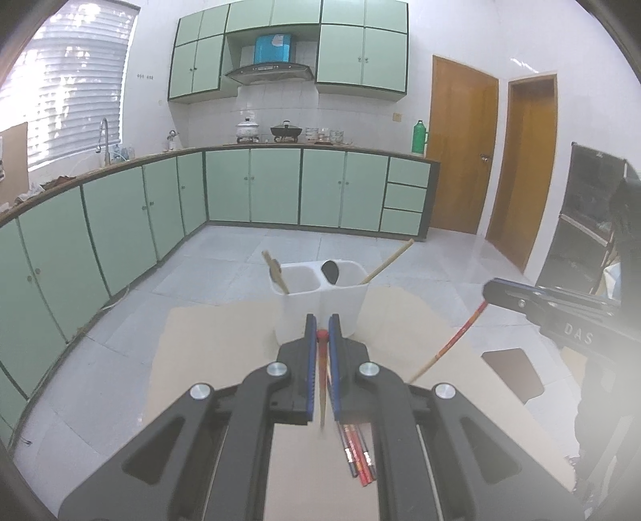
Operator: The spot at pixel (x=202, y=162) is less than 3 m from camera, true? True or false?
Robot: true
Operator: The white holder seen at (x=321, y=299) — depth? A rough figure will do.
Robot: 0.3 m
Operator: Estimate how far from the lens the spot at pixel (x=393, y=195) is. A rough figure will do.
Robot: 2.0 m
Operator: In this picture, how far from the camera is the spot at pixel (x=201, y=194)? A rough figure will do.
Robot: 2.0 m
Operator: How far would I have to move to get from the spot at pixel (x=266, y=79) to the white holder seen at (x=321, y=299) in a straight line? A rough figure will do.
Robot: 2.5 m
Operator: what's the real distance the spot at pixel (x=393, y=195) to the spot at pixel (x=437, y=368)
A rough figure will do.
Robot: 1.9 m
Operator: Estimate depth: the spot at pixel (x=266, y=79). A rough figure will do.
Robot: 1.9 m
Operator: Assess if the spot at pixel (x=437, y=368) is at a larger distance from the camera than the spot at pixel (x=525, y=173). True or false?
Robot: false
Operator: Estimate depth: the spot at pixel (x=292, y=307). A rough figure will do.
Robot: 0.3 m
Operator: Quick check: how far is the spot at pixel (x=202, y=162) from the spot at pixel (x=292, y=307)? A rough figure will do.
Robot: 2.2 m
